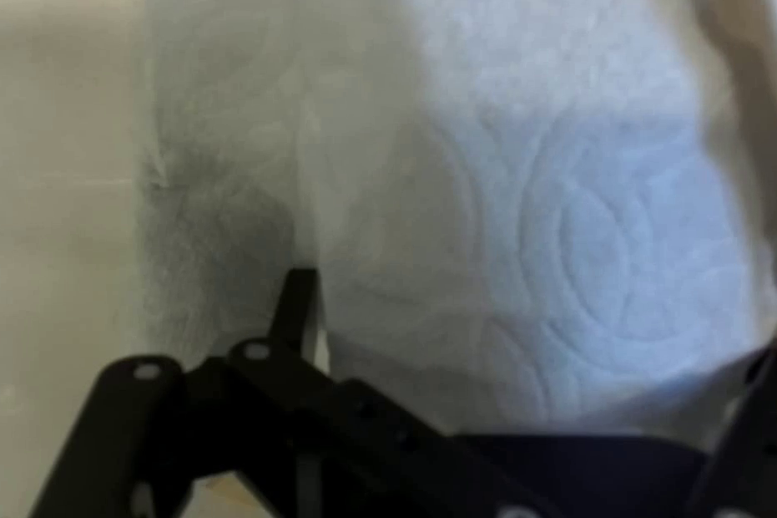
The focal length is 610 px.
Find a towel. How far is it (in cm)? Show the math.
Location: (577, 205)
Edges: (141, 188), (755, 188)
Span in the image = 755 − 141 = 614 px
True span ≈ 13.9 cm
Depth = focal length × true span / span in the image = 610 × 13.9 / 614 = 13.8 cm
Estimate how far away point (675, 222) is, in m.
0.127
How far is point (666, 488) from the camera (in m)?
0.085
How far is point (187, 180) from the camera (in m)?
0.150
